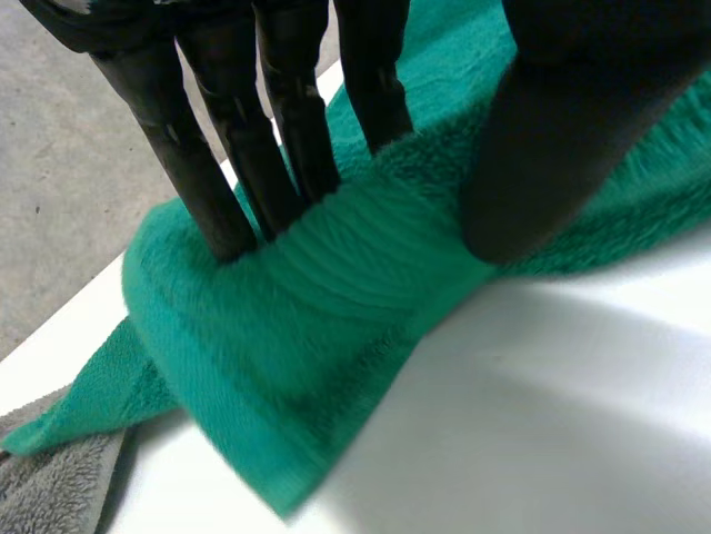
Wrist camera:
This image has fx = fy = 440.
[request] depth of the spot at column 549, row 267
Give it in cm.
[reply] Its depth is about 13.1 cm.
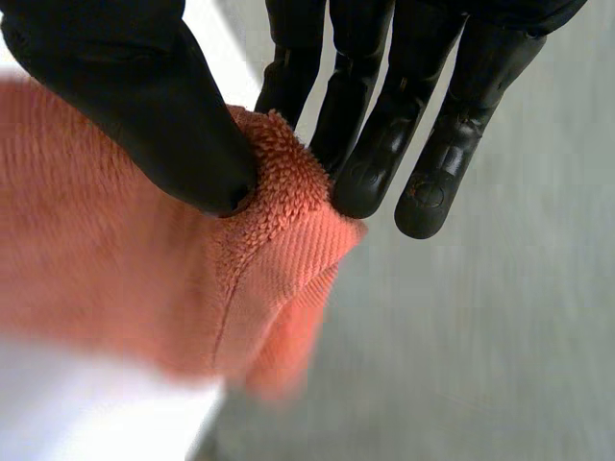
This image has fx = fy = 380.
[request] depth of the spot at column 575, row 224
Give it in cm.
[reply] Its depth is about 59.5 cm.
